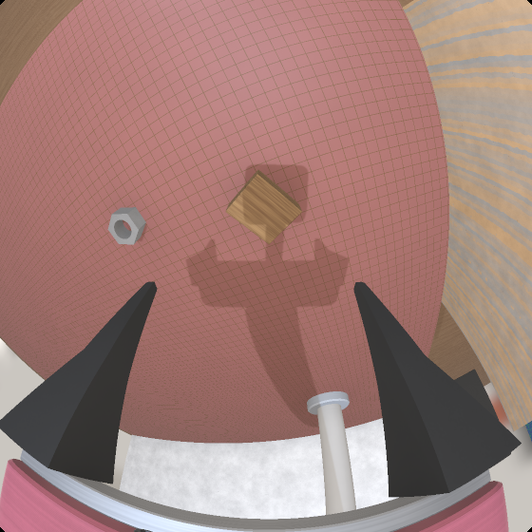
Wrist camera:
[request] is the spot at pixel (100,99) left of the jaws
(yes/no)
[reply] yes
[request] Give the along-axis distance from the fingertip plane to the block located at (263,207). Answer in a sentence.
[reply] In the pointing direction, the distance still to close between the jaws and the block located at (263,207) is 9.7 cm.
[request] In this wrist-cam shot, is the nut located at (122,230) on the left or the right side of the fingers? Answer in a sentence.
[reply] In the photo, the nut located at (122,230) is found to the left of the gripper.
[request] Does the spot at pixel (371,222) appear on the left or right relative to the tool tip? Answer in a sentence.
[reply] With respect to the fingers, the spot at pixel (371,222) is located on the right.
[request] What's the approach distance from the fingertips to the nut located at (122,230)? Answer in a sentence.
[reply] The forward distance from the fingertips along the gripper's axis to the nut located at (122,230) is 10.8 cm.
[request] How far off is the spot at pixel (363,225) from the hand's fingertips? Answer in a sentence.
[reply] The spot at pixel (363,225) lies roughly 15.6 cm from the fingertips.
